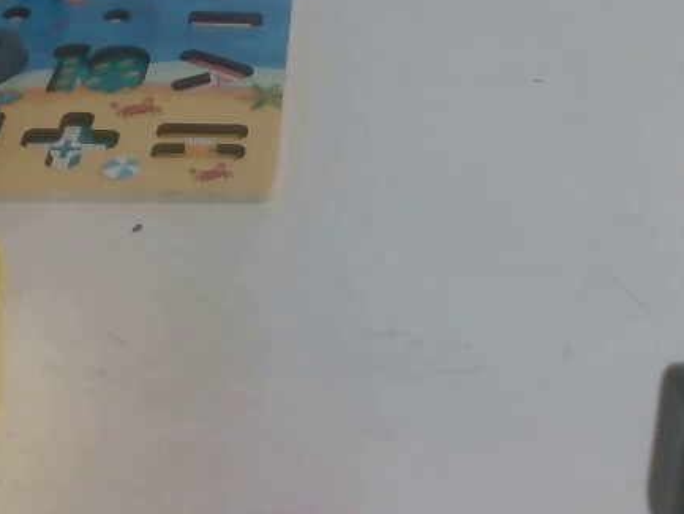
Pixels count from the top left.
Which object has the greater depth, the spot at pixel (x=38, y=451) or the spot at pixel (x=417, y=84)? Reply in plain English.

Of the spot at pixel (x=38, y=451) and the spot at pixel (x=417, y=84), the one with the larger depth is the spot at pixel (x=417, y=84).

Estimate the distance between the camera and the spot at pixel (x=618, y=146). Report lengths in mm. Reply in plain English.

The spot at pixel (x=618, y=146) has a depth from the camera of 386 mm.

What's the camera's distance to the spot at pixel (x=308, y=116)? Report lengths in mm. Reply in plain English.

From where the picture was taken, the spot at pixel (x=308, y=116) is about 407 mm away.

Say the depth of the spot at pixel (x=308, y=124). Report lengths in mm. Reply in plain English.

In this image, the depth of the spot at pixel (x=308, y=124) is roughly 402 mm.

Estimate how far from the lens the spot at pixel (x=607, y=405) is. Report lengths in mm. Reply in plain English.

The range from the camera to the spot at pixel (x=607, y=405) is 286 mm.

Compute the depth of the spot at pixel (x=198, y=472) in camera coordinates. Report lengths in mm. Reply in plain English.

The z-distance from the camera to the spot at pixel (x=198, y=472) is 275 mm.

